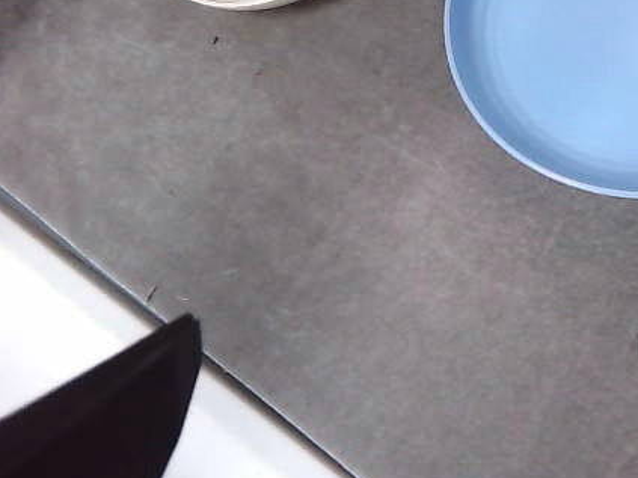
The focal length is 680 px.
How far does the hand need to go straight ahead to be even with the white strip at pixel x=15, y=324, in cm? 24.4 cm.
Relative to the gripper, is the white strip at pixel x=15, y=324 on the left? Yes.
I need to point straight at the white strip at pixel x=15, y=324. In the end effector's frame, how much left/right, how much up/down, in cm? Left: 24.2 cm and down: 16.1 cm.
